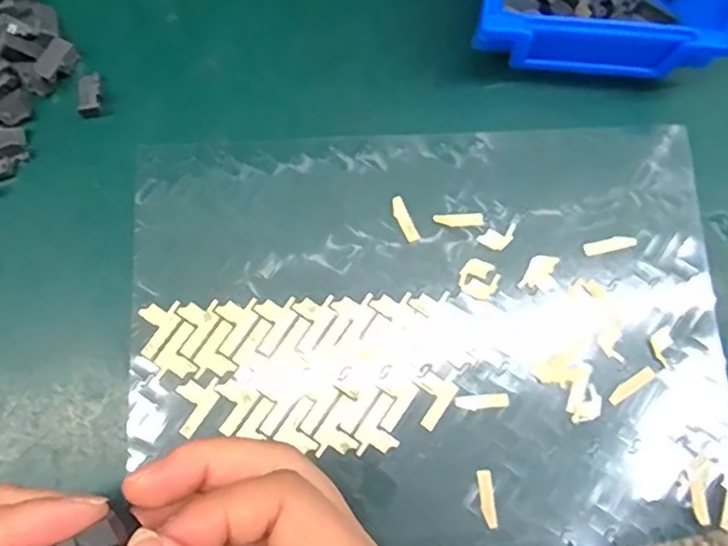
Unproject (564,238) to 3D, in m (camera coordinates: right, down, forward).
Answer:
(0.087, -0.015, 0.293)

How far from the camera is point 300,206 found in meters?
0.289

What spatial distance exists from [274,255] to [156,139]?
0.258 ft

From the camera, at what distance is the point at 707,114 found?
312mm

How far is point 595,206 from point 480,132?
0.060m

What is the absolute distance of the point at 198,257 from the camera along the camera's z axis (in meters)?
0.281

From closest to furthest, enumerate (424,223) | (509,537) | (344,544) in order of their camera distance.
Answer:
(344,544) < (509,537) < (424,223)

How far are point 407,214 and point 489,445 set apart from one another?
0.104 metres

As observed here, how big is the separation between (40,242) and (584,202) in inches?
9.63

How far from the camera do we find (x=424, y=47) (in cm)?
30.8

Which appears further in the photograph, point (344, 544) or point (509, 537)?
point (509, 537)

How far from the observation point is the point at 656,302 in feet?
0.943

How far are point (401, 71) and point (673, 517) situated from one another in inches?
8.65

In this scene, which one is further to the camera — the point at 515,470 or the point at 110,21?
the point at 110,21

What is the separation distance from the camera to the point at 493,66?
0.311 meters

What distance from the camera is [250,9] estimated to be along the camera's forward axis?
31.8 centimetres

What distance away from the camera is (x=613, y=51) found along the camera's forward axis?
0.946ft

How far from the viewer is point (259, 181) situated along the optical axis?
11.46 inches

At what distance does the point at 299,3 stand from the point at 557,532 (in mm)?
262

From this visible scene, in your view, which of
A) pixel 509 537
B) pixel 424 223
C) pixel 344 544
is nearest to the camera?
pixel 344 544

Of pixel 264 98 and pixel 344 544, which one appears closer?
pixel 344 544

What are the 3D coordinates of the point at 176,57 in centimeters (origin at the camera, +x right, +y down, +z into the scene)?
(-9.1, -10.4, 31.0)

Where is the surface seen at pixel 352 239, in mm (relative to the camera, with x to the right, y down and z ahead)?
(-5, -14, 286)
